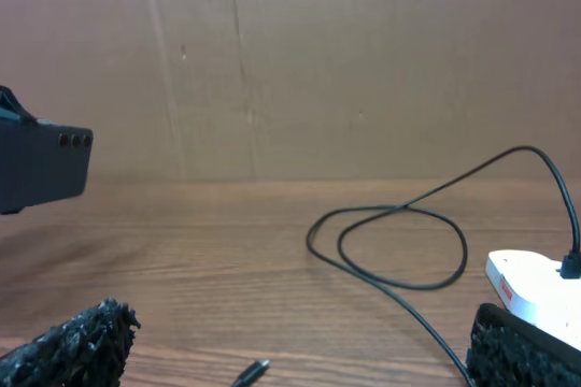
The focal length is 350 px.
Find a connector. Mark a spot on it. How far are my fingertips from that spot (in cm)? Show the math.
Where the fingertips would meet: at (304, 320), depth ≈ 9.5 cm
Connector: at (574, 259), depth ≈ 27.9 cm
Forward = object depth - fingertip depth = 27.9 - 9.5 = 18.4 cm
Right of the fingertips ≈ 21.7 cm
Down from the fingertips ≈ 2.0 cm
Total distance = √(forward² + right² + down²) = √(18.4² + 21.7² + 2.0²) = 28.5 cm
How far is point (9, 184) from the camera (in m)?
0.289
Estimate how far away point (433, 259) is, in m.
0.404
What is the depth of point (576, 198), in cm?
51.1
